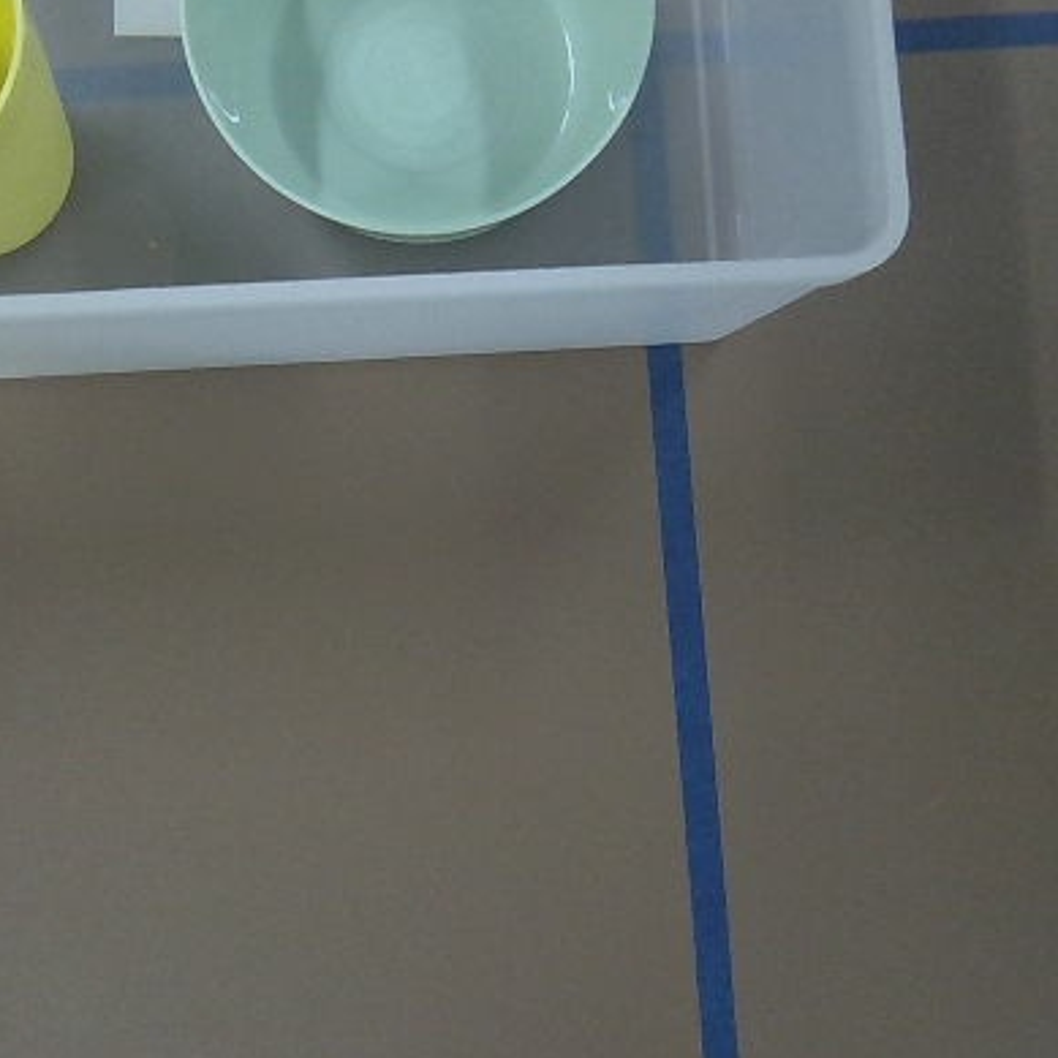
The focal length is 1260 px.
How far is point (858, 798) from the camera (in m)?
0.357
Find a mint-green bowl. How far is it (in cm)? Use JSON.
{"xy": [417, 72], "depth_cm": 36.2}
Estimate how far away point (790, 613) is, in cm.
35.9
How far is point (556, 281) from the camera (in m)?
0.266
